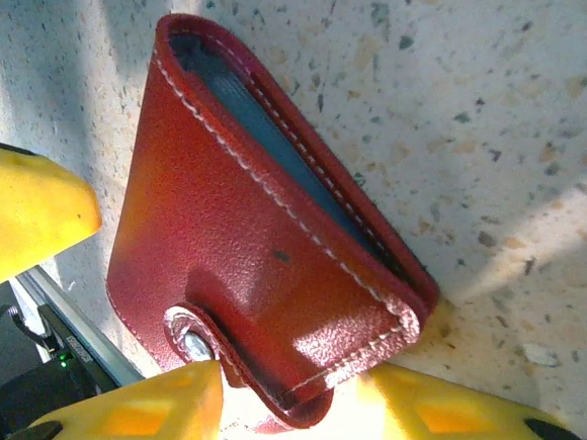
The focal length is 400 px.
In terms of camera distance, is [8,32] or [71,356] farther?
[71,356]

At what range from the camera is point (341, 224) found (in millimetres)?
73

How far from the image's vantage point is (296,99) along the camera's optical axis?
0.079 m

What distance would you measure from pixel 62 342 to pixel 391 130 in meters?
0.332

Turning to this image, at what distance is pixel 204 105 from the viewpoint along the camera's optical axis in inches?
2.68

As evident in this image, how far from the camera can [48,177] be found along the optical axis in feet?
0.399

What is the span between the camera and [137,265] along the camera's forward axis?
113mm

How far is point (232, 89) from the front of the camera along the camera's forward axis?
0.249 feet

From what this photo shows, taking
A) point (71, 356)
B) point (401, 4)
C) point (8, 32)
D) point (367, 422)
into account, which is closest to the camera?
point (401, 4)

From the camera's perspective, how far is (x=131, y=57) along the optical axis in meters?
0.118

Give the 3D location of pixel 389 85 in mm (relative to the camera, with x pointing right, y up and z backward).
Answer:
(15, 22, -65)

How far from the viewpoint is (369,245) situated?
0.073 metres

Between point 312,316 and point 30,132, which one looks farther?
point 30,132

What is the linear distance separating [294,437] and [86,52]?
0.486ft

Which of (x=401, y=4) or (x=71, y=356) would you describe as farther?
(x=71, y=356)

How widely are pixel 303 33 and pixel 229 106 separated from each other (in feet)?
0.062

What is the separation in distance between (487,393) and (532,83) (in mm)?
53

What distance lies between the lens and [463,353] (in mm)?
71

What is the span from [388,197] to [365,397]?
0.044 m

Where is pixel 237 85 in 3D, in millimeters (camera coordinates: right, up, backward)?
(-11, 26, -77)

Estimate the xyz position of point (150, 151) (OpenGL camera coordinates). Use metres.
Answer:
(-0.031, 0.015, -0.085)

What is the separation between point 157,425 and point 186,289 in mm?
32

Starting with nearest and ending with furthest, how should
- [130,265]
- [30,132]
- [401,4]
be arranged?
[401,4] → [130,265] → [30,132]
